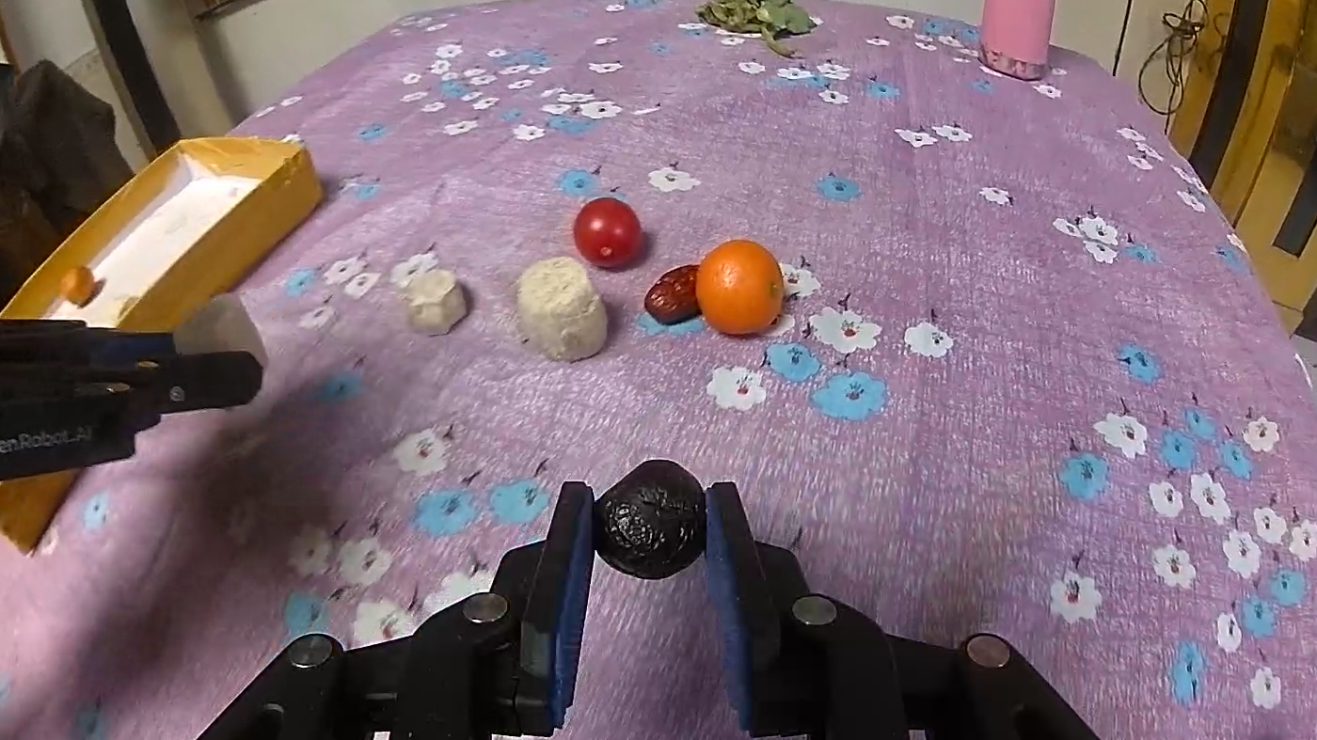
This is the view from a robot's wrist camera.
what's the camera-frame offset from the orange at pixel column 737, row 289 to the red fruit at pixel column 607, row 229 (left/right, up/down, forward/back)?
Left by 48 mm, up by 28 mm and forward by 34 mm.
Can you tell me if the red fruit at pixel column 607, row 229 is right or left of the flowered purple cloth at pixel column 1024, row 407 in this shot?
Left.
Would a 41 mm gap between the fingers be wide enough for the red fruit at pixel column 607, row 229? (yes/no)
Yes.
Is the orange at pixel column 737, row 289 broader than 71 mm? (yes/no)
No.
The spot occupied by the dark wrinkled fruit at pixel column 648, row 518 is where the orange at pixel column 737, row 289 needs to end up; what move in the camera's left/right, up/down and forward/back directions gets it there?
Left by 32 mm, down by 54 mm and back by 89 mm.
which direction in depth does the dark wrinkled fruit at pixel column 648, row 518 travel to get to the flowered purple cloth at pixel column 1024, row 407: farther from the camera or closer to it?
Farther.
